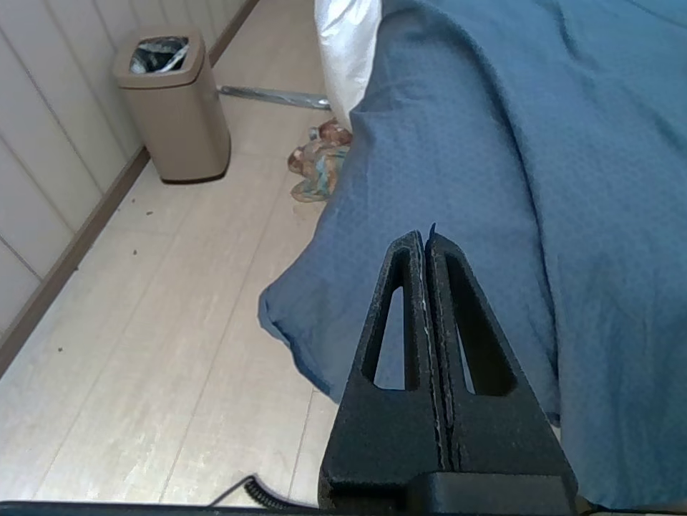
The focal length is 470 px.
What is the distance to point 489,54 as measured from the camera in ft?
1.310

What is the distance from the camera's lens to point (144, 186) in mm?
1331

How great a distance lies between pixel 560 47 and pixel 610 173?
0.168 m

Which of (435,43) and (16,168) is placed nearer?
(435,43)

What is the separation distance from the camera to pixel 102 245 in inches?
47.54

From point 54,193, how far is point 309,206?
565 mm

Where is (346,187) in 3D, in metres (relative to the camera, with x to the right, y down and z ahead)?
(0.003, -0.054, 0.356)

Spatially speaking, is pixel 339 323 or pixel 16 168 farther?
pixel 16 168

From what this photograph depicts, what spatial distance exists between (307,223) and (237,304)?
282mm

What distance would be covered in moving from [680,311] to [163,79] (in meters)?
1.053

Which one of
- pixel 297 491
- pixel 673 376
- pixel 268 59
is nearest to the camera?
pixel 673 376

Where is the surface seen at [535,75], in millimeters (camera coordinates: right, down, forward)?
(166, -158, 391)

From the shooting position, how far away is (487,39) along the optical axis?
0.420 m

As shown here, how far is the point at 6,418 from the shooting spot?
949 millimetres

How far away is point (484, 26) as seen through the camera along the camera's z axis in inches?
17.03

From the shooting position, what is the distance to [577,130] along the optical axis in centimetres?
34.7

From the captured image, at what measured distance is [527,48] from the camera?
16.37 inches

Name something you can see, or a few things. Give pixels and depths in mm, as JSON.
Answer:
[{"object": "bin", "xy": [170, 104], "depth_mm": 1086}]
